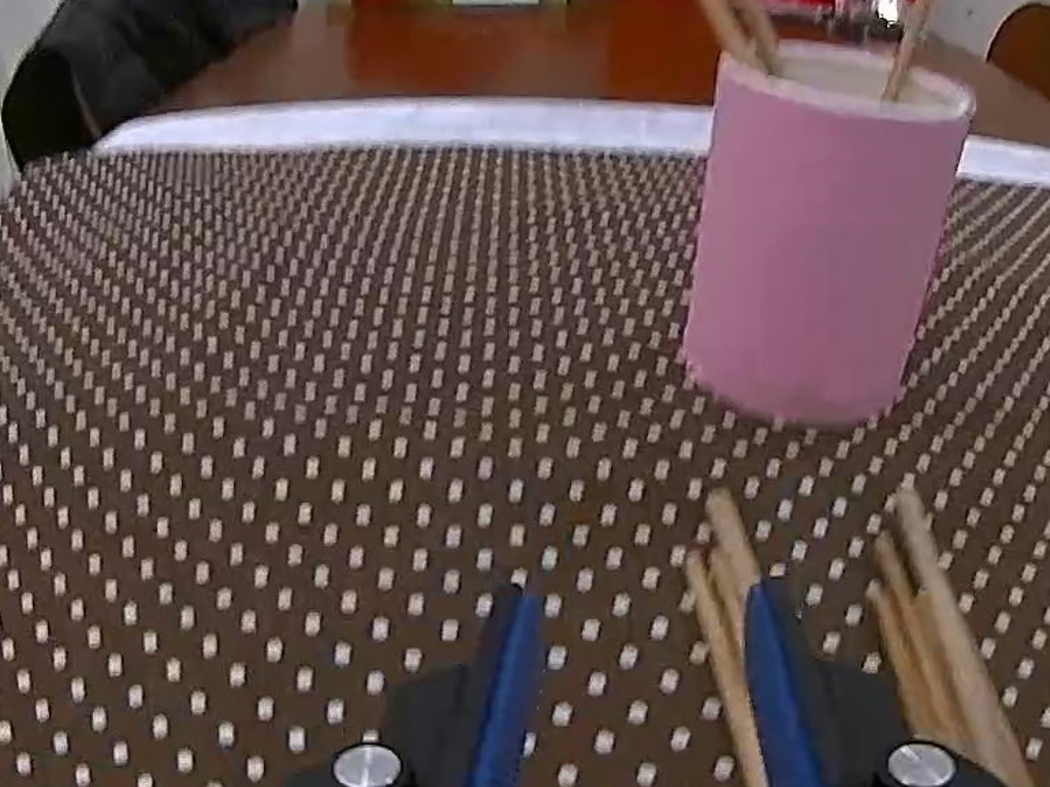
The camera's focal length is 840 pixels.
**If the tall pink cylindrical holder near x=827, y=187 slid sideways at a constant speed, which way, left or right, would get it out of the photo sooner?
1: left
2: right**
2

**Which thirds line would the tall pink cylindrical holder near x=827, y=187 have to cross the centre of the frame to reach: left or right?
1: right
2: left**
2

